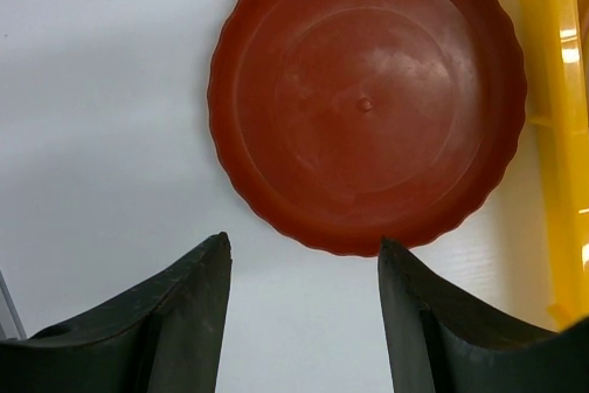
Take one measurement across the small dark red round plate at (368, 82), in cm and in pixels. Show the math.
Real size ≈ 17.4 cm
Edge pixels: (210, 126), (522, 58)
Size in the image = sqrt((522 - 210)^2 + (126 - 58)^2) = 319 px
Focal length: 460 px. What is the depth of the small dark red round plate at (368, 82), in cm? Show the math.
Depth = focal length * real size / size in the image = 460 * 17.4 / 319 = 25.1 cm
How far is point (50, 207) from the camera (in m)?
0.275
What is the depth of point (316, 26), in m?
0.253
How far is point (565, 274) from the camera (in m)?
0.268
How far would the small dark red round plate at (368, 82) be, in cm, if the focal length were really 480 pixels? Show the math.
Depth = focal length * real size / size in the image = 480 * 17.4 / 319 = 26.2 cm
